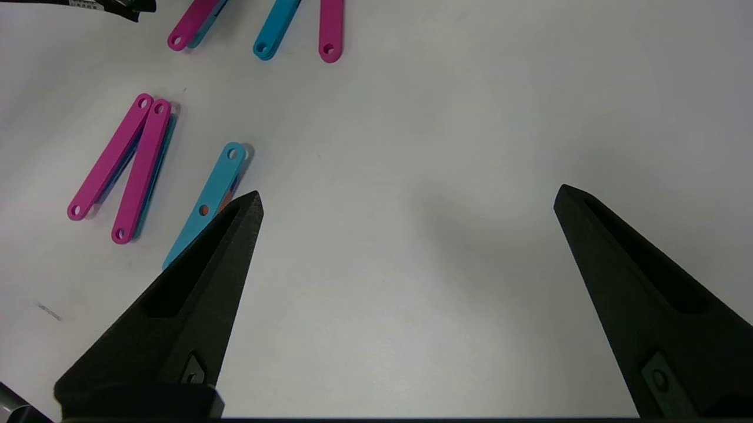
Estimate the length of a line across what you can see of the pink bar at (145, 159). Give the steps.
Actual span ≈ 12.8 cm
Edges: (119, 243), (164, 100)
Apparent span = √((164 - 119)² + (243 - 100)²) = 150 px
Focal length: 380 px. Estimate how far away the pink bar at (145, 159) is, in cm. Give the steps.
Depth = focal length · actual span / apparent span = 380 · 12.8 / 150 = 32.4 cm
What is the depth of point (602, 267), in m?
0.10
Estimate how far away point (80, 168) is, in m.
0.36
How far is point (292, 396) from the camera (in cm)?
26.7
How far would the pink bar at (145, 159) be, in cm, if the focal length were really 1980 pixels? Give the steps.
Depth = focal length · actual span / apparent span = 1980 · 12.8 / 150 = 169.0 cm
